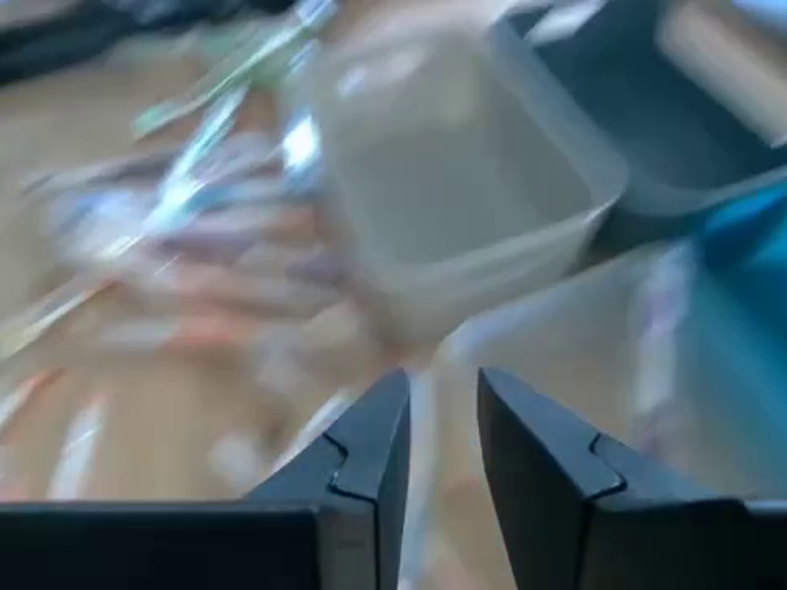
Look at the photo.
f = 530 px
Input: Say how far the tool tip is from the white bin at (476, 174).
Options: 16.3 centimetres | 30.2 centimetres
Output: 30.2 centimetres
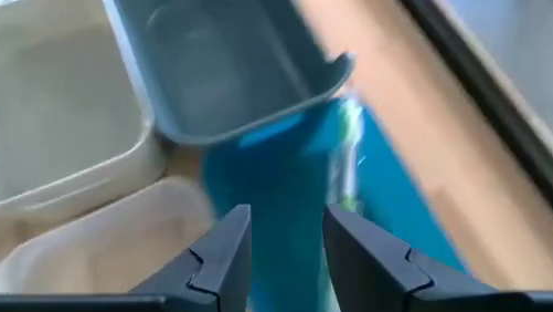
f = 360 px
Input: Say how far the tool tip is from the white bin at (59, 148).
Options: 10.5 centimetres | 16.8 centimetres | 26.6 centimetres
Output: 26.6 centimetres
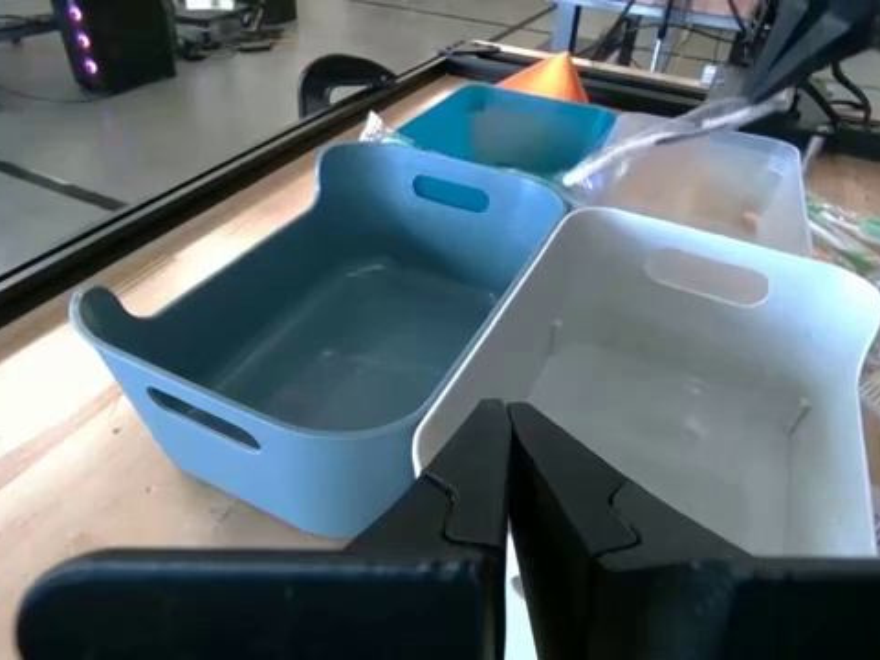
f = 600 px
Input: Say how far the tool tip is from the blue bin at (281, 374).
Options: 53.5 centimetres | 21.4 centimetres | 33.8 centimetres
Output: 21.4 centimetres
